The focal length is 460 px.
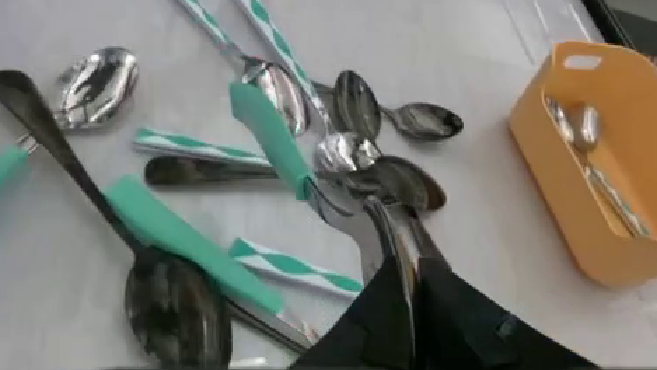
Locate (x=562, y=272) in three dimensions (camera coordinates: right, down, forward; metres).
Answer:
(0.184, 0.069, 0.339)

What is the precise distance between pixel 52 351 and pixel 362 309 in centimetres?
19.3

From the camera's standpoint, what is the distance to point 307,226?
0.29 m

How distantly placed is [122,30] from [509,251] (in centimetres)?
31.4

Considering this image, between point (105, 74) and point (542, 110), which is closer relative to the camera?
point (105, 74)

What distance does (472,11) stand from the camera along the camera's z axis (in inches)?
19.22

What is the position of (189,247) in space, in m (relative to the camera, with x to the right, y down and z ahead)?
(-0.072, 0.033, 0.242)

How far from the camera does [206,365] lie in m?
0.22

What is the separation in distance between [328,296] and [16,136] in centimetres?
18.9

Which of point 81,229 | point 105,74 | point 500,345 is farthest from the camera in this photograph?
point 105,74

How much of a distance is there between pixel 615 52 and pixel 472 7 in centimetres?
16.1

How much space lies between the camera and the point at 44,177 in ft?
0.81

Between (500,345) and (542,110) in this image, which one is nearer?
(500,345)

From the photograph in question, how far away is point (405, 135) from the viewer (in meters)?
0.35

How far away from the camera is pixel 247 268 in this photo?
256mm

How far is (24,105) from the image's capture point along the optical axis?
0.837 feet

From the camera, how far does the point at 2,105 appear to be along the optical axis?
0.26 m

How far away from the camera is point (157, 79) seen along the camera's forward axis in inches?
11.98

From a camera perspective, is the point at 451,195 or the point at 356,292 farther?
the point at 451,195

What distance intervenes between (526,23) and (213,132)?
407 mm

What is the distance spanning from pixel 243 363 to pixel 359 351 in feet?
0.62

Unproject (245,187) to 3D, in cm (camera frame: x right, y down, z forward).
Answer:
(-5.1, 0.2, 28.7)

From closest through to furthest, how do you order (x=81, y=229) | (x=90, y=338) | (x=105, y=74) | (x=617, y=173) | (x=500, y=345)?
(x=500, y=345), (x=90, y=338), (x=81, y=229), (x=105, y=74), (x=617, y=173)
